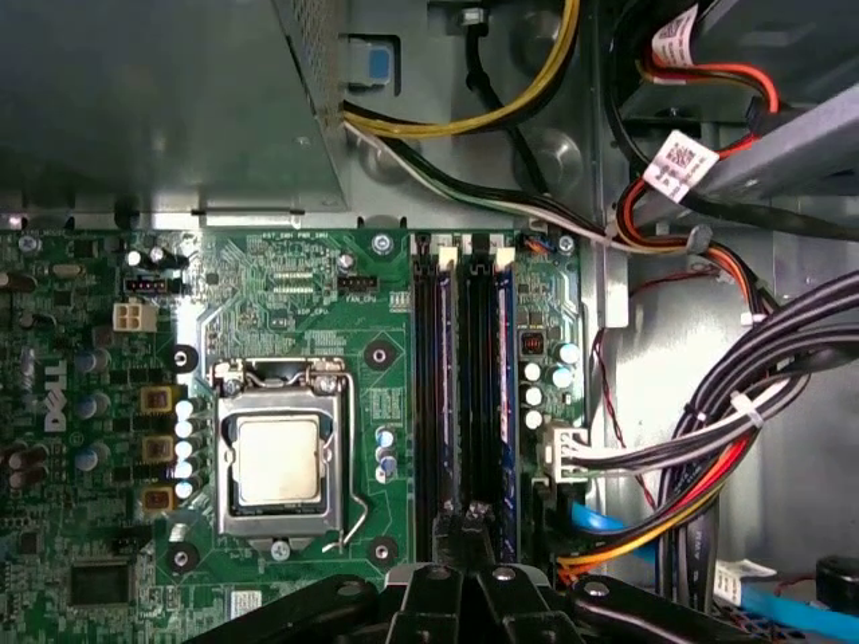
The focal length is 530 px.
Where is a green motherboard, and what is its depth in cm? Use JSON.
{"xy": [389, 295], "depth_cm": 20.7}
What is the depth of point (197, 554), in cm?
19.8
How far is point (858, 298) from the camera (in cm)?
14.6
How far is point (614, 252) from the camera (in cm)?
21.7
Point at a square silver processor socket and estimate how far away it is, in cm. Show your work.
Pixel: (275, 458)
Endpoints: (276, 416), (279, 503)
Size in the image = √((279 − 276)² + (503 − 416)²) = 87 px
True size ≈ 3.2 cm
Depth = focal length × true size ÷ size in the image = 530 × 3.2 ÷ 87 = 19.5 cm
